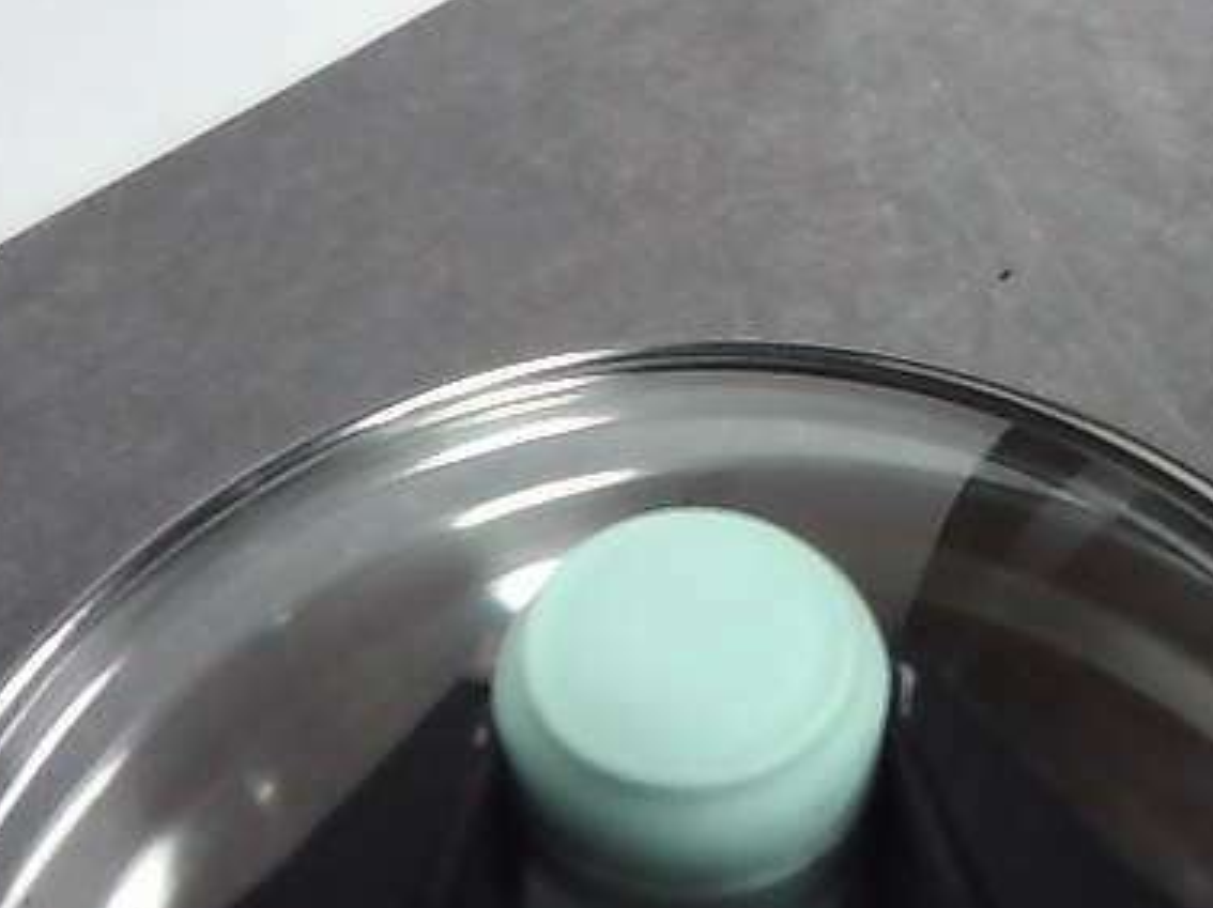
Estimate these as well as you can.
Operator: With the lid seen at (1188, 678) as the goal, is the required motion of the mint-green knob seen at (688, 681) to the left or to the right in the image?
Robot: right
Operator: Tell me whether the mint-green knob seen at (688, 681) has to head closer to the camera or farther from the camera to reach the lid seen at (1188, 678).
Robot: farther
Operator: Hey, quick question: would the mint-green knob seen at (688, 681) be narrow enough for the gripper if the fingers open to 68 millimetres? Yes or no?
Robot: yes
